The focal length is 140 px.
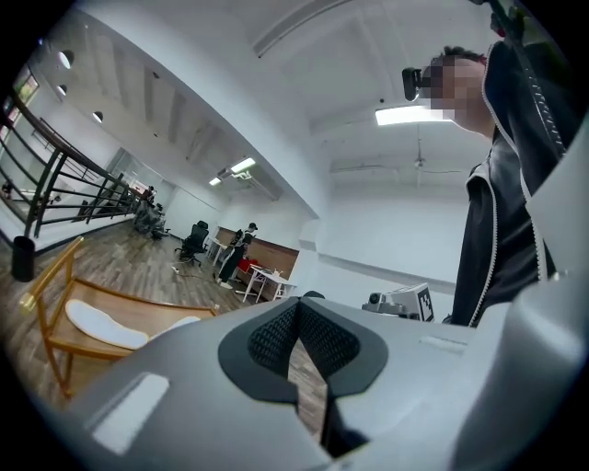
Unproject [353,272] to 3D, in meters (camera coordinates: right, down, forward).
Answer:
(0.956, 0.705, 2.140)

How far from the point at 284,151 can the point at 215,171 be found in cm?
469.6

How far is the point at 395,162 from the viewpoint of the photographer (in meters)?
1.96

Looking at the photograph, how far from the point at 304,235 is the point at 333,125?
2041mm

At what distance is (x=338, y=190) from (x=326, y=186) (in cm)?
35.9

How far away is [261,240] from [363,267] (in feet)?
9.18

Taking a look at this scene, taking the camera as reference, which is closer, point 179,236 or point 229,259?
point 229,259

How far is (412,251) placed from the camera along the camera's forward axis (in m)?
1.68

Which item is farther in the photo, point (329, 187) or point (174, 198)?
point (174, 198)

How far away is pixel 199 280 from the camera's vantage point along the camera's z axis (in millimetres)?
2452

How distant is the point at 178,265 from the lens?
2.50 meters

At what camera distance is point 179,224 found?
490.4 cm

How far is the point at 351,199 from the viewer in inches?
104.16

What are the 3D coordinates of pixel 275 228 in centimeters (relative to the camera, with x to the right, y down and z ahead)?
(-55.7, -4.9, 373.5)

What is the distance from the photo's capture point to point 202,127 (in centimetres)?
288.9

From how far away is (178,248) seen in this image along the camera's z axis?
137.80 inches

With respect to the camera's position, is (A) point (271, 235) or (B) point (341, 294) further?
(A) point (271, 235)
